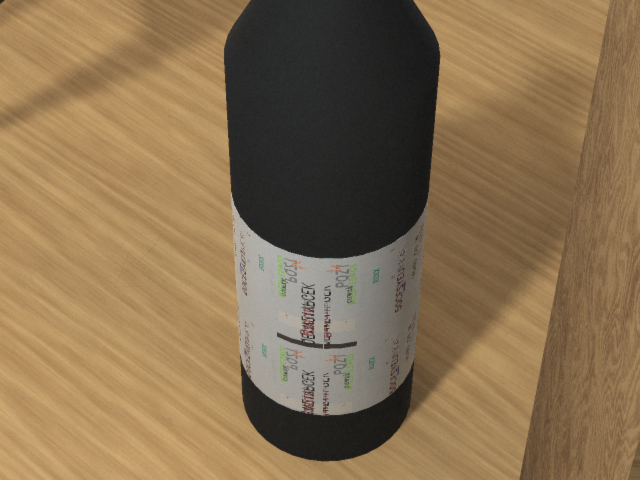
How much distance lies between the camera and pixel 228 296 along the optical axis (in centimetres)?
83.4

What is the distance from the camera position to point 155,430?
77.5 centimetres

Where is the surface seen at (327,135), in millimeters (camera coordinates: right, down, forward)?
(3, -41, 593)

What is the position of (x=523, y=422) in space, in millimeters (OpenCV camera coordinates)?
(104, 93, 780)

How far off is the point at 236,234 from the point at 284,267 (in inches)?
1.34

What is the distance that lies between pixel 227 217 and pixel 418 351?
0.14 m

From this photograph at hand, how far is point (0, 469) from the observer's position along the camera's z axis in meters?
0.76

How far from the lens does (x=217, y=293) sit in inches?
32.89

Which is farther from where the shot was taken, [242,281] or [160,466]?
[160,466]

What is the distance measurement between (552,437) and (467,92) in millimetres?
414

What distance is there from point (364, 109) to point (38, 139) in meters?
0.38

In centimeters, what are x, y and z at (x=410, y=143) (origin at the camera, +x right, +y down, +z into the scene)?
(3.7, -3.9, 61.5)

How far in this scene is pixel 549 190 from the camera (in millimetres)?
889

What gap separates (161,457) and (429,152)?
0.23 metres

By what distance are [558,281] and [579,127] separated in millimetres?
352

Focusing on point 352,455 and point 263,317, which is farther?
point 352,455

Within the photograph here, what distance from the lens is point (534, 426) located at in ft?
2.11

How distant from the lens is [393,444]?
2.527 ft

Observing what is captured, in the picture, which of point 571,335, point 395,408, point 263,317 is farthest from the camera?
point 395,408

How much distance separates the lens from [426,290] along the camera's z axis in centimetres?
83.8

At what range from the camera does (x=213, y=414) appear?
0.78 metres

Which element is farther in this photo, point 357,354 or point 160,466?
point 160,466

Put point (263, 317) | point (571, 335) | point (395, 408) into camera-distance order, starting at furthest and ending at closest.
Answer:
point (395, 408) → point (263, 317) → point (571, 335)
